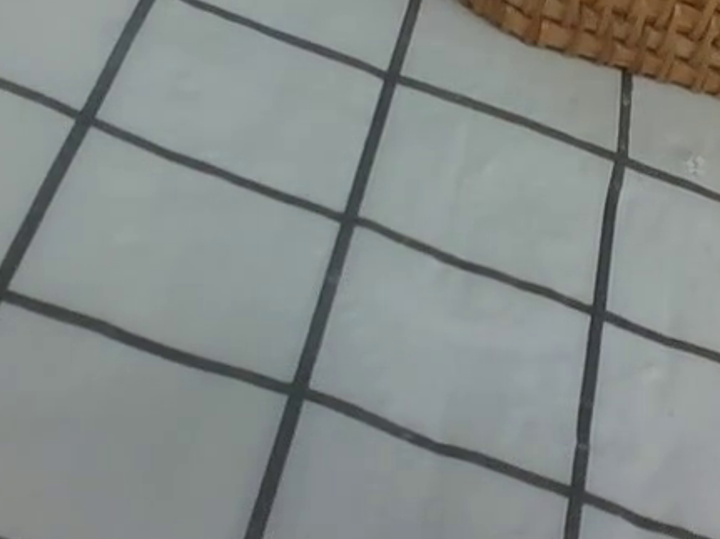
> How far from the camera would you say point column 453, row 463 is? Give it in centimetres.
23.4 centimetres
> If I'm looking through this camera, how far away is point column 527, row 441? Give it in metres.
0.241 metres
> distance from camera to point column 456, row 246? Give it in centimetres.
26.3 centimetres
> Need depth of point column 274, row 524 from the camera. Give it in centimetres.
21.8 centimetres
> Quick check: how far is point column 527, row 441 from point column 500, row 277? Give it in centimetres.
3.3 centimetres
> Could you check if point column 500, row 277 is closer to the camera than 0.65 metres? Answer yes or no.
Yes
